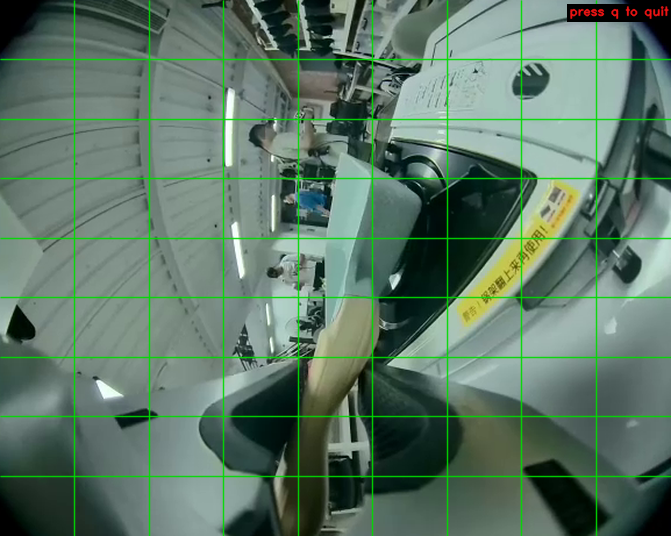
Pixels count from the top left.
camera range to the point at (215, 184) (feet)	8.9
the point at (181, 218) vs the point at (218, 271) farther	point at (218, 271)
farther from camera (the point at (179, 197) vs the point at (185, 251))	point at (185, 251)
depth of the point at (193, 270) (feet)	8.0
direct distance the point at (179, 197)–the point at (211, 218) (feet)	3.0
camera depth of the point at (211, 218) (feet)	9.1
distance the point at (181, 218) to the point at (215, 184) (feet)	3.5
